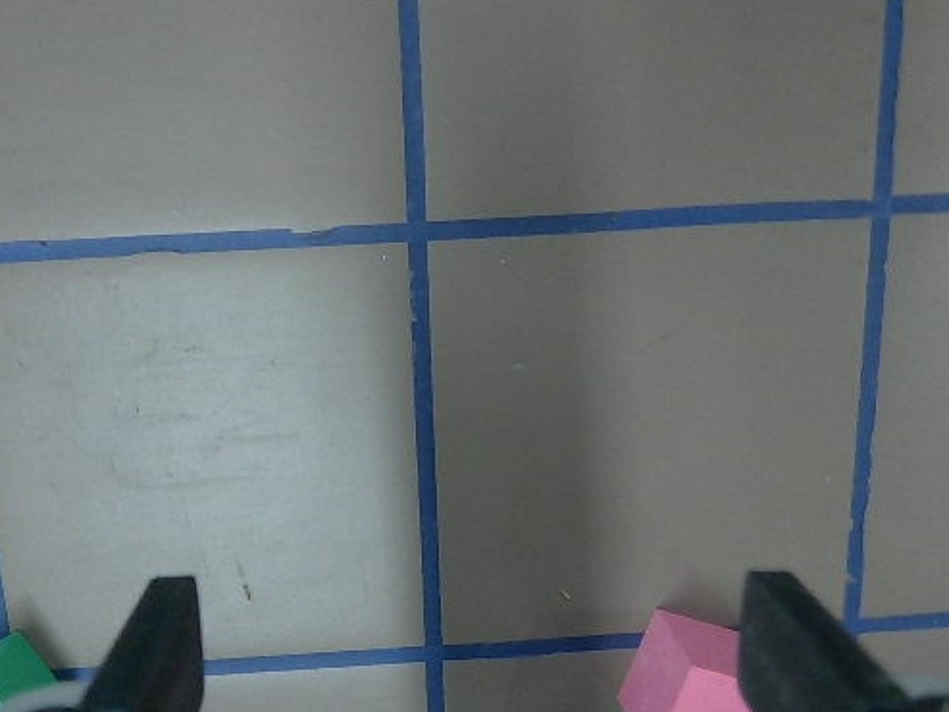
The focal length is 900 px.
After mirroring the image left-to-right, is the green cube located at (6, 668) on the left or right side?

right

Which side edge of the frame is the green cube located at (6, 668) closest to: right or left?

left

